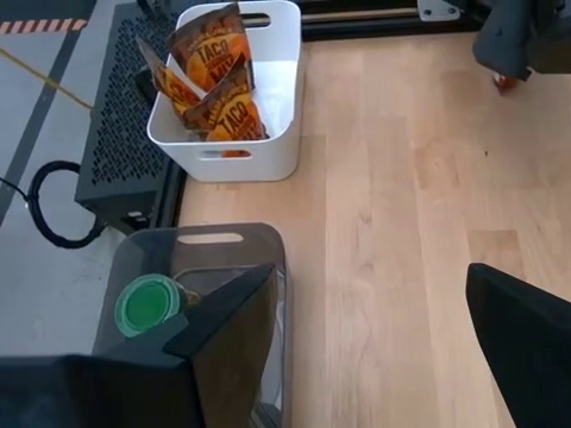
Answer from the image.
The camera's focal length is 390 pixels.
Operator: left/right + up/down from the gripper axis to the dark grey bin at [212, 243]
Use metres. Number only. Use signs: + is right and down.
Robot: (-0.121, 0.079)
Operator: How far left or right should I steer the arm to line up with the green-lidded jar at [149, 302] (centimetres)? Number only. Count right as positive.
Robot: -13.7
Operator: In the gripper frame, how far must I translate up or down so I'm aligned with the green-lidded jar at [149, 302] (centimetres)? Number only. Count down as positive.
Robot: 8.5
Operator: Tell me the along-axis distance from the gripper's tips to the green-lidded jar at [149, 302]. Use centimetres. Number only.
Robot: 12.5
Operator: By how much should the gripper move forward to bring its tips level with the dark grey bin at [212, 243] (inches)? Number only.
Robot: 8.3
